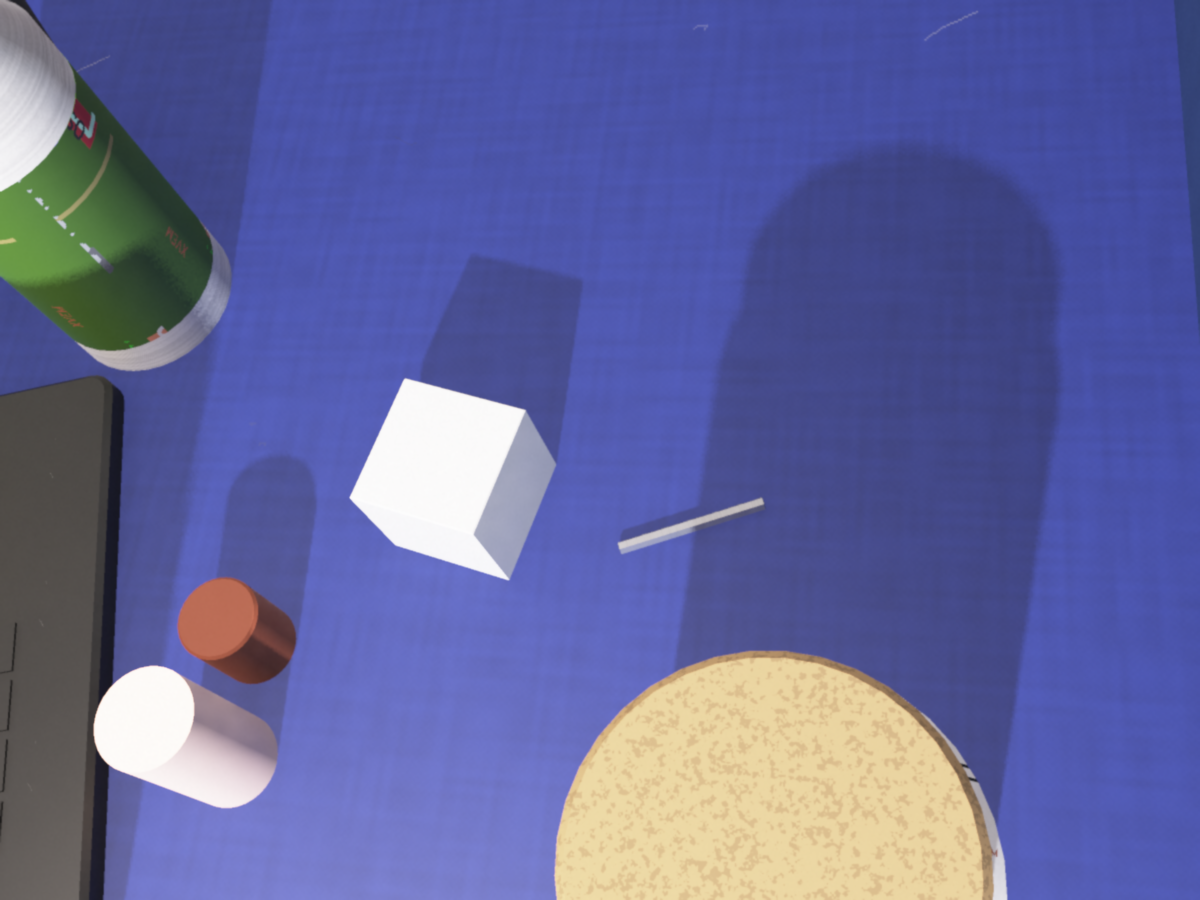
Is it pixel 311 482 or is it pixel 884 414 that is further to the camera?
pixel 311 482

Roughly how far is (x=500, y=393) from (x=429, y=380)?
0.086 ft

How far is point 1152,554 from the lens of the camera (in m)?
0.38

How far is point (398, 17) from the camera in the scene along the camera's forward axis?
521mm

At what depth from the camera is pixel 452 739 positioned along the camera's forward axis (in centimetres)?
39.6

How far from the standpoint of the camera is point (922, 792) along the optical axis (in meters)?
0.25

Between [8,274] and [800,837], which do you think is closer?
[800,837]

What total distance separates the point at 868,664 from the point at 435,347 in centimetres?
18.0

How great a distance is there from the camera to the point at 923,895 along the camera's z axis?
24.3 cm

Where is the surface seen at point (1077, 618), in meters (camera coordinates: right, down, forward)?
(0.134, 0.047, 0.375)

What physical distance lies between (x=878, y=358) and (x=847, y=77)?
4.41 inches

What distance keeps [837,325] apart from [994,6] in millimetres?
137

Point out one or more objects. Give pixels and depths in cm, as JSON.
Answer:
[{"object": "block", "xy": [455, 477], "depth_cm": 38.6}]

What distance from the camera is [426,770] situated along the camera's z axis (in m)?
0.39

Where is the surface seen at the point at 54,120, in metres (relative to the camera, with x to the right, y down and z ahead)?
(-0.157, -0.095, 0.383)

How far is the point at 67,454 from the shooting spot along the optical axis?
452 millimetres

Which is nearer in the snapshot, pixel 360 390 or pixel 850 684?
pixel 850 684

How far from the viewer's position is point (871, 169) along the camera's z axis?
0.45m
